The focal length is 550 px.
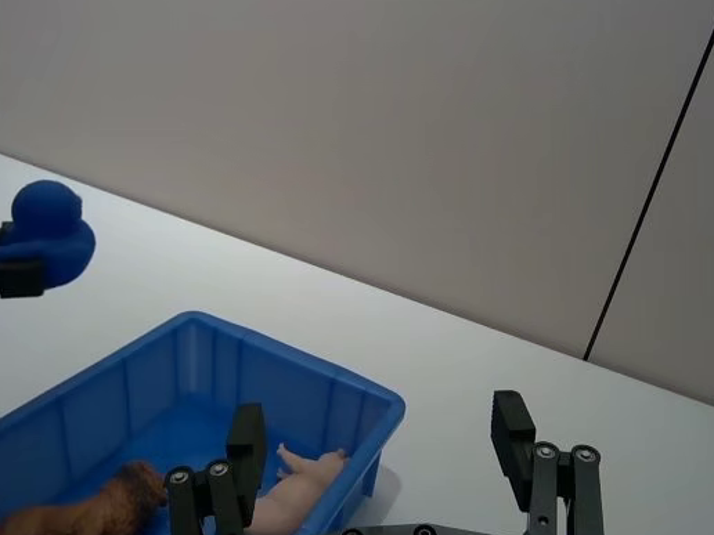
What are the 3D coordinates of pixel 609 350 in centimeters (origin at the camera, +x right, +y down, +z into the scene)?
(25.0, 8.2, 53.5)

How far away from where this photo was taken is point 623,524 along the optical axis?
365 mm

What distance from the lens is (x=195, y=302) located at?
55.0 centimetres

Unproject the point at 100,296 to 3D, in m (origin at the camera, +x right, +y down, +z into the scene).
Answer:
(-0.252, 0.029, 0.535)

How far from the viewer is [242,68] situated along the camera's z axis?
0.621 metres

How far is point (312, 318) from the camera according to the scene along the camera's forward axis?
0.551m

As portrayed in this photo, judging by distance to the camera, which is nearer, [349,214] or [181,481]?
[181,481]

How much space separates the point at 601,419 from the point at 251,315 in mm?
335

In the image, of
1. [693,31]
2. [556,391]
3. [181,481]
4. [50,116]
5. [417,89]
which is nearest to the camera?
[181,481]

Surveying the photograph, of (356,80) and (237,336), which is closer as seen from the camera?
(237,336)

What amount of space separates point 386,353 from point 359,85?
27.6 centimetres

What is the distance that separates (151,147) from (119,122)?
0.060 meters

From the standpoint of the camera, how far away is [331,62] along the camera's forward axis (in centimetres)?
57.0

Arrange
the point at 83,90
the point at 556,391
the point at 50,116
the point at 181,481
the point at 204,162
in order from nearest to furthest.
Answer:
the point at 181,481 → the point at 556,391 → the point at 204,162 → the point at 83,90 → the point at 50,116

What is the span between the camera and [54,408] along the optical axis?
30.5 centimetres

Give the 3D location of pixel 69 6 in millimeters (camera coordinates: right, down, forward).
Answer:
(-372, -339, 707)

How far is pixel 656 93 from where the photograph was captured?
445 millimetres

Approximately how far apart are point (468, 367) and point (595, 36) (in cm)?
30.8

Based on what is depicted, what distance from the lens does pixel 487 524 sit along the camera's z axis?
1.150 ft

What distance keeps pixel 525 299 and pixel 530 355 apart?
58 mm

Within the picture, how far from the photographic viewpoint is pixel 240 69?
24.54 inches

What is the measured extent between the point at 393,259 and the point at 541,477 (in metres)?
0.480
